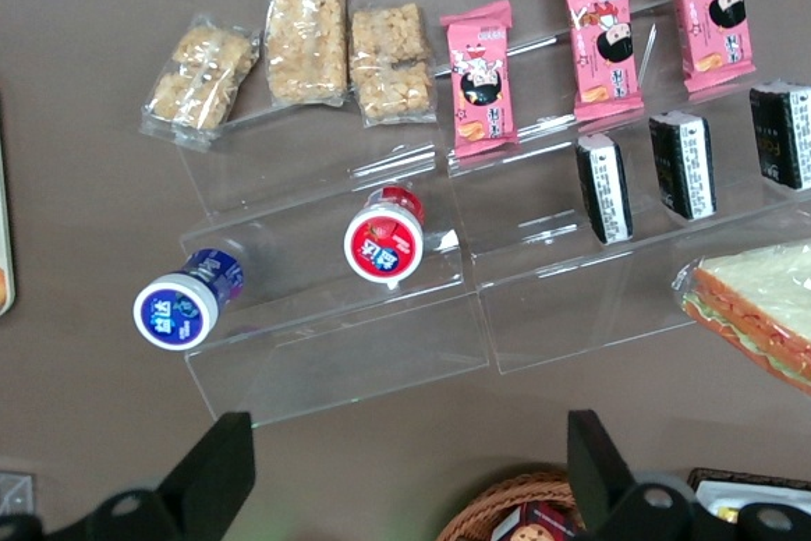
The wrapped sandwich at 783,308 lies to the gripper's right.
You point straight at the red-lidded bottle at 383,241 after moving 37 millimetres to the left and 18 millimetres up.
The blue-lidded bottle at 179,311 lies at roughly 387 millimetres from the camera.
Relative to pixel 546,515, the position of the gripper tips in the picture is higher.
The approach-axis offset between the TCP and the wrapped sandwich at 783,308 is 183 millimetres.
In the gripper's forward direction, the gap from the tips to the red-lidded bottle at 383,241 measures 223 millimetres.
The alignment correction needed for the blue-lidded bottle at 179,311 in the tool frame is 188 millimetres to the left and 34 millimetres down.
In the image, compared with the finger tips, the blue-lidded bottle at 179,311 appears higher.
